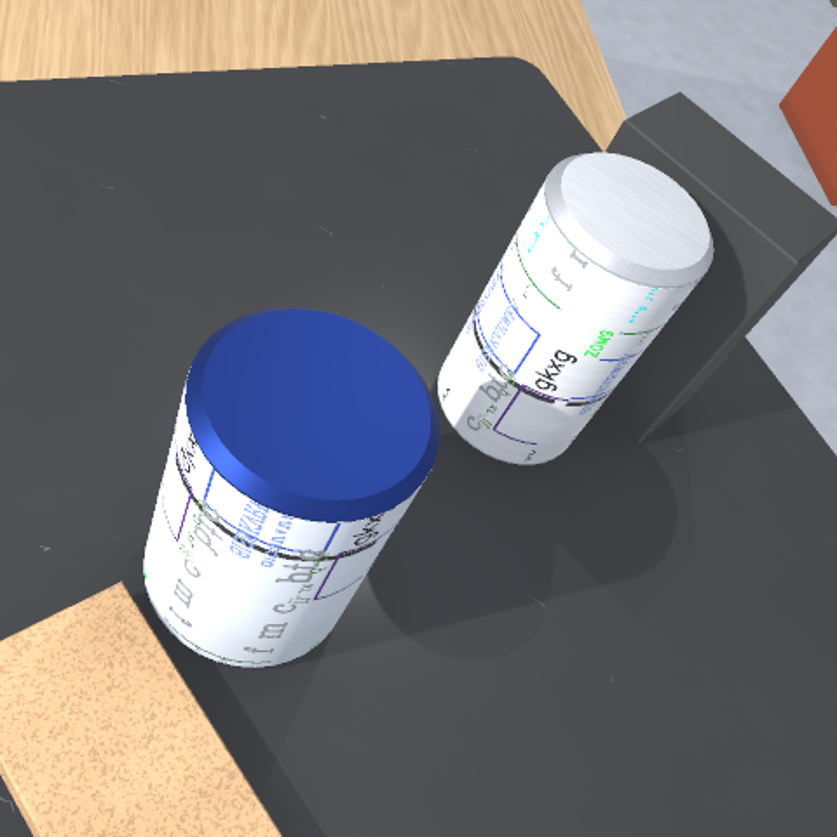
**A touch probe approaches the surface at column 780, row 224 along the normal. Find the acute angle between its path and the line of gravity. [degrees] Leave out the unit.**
0

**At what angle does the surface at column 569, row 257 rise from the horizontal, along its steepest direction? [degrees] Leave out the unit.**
90

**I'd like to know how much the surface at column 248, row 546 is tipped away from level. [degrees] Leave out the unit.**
90

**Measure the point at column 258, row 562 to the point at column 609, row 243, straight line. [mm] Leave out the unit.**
161

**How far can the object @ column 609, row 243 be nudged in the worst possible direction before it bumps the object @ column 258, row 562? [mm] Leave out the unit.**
78

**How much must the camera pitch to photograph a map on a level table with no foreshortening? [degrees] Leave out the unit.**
41

